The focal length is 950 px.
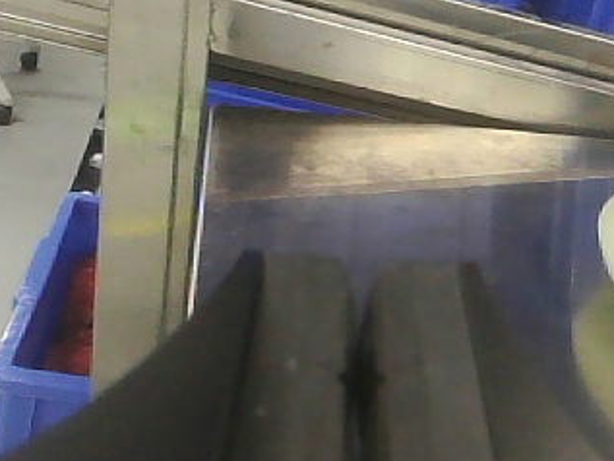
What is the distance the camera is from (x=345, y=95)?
0.66 meters

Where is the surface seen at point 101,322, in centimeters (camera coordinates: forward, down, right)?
(67.3, 6.1, -13.9)

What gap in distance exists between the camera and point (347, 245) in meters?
0.45

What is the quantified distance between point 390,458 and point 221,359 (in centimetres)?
1.9

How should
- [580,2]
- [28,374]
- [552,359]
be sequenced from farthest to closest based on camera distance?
[28,374] > [580,2] > [552,359]

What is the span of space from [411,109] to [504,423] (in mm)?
592

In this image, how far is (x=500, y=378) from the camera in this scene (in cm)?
9.2

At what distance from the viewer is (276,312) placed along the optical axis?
102 mm

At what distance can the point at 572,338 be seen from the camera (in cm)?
40.1

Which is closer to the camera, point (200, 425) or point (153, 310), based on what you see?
point (200, 425)

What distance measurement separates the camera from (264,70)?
25.36 inches

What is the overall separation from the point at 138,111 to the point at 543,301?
0.995 ft

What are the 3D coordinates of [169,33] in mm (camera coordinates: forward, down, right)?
(595, -123, -87)

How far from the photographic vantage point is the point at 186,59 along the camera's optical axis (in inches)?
23.81

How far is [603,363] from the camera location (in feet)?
1.27

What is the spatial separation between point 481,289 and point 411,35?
1.836 ft

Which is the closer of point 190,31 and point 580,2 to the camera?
point 190,31

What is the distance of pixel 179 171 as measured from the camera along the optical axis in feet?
2.09

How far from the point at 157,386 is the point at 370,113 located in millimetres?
589

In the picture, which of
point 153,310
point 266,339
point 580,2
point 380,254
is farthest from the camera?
point 580,2

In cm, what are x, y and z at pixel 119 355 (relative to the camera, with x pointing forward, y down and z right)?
(67.4, 8.3, -12.7)

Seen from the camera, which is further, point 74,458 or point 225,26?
point 225,26

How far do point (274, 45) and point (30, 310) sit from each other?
57.0 cm
